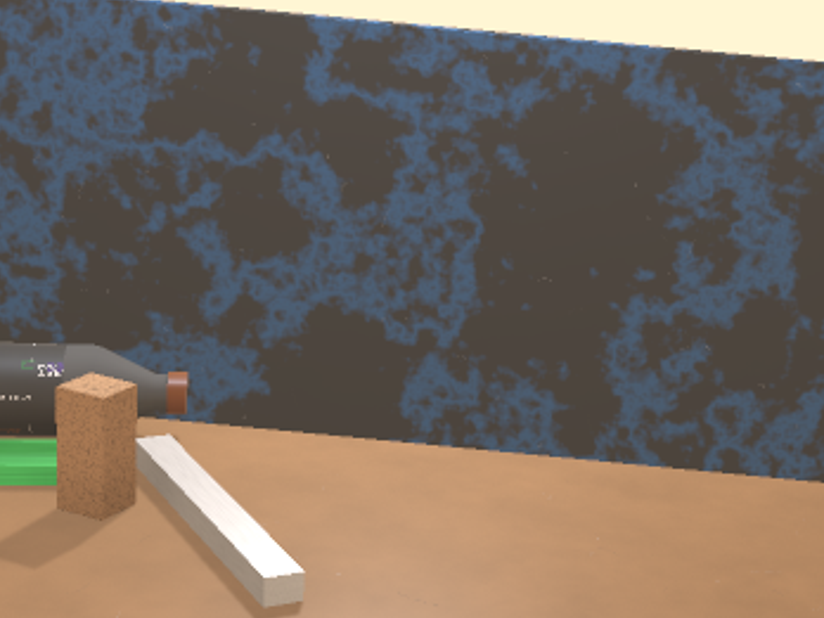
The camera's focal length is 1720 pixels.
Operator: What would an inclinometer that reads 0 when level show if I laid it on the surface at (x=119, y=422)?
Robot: 90°
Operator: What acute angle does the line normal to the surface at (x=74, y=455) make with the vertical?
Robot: 90°
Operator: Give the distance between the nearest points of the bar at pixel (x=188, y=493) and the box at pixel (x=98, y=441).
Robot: 2.0 cm
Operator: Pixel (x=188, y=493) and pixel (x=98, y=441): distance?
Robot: 6.4 cm
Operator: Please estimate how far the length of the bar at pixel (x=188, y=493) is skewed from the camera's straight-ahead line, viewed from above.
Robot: 27°
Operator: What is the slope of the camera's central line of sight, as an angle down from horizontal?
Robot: 16°
